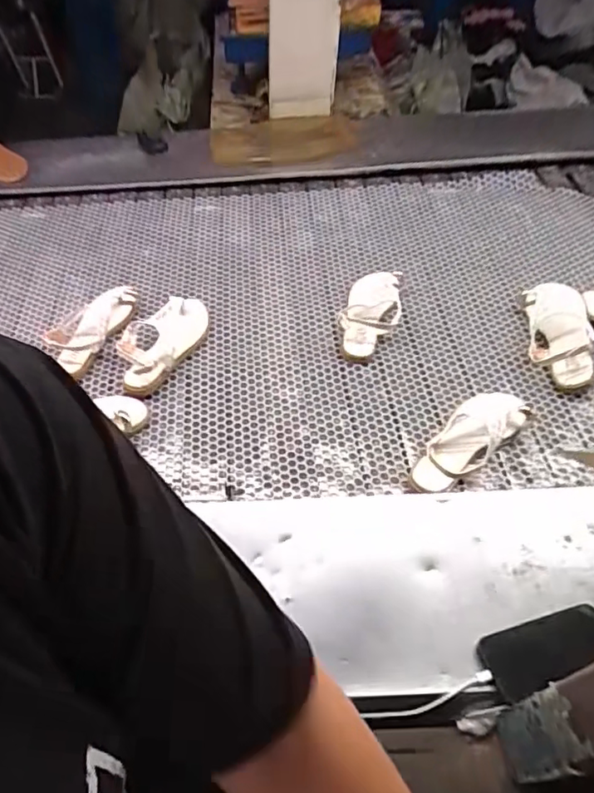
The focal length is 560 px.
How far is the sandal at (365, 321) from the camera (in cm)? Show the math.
Opposite edges: (368, 274), (368, 360)
Actual size ≈ 15.4 cm
Size in the image = 360 − 274 = 86 px
Distance = focal length × actual size ÷ size in the image = 560 × 15.4 ÷ 86 = 100.3 cm
